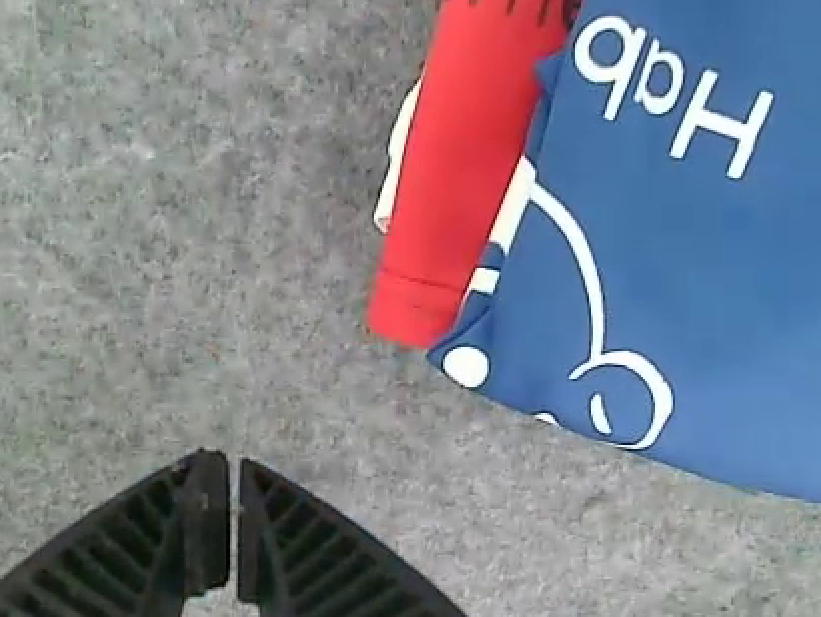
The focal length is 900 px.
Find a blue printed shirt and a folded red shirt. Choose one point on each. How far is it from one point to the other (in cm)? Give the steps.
Blue printed shirt: pixel (757, 213), depth ~ 20.0 cm
Folded red shirt: pixel (487, 95), depth ~ 20.2 cm
Offset across the image ~ 6.5 cm
Depth offset = 20.2 - 20.0 = 0.2 cm
Straight-line distance = sqrt(offset across the image**2 + depth offset**2) = sqrt(6.5**2 + 0.2**2) = 6.5 cm
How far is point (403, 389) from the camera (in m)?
0.26
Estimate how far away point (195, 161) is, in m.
0.23
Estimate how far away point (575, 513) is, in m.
0.28
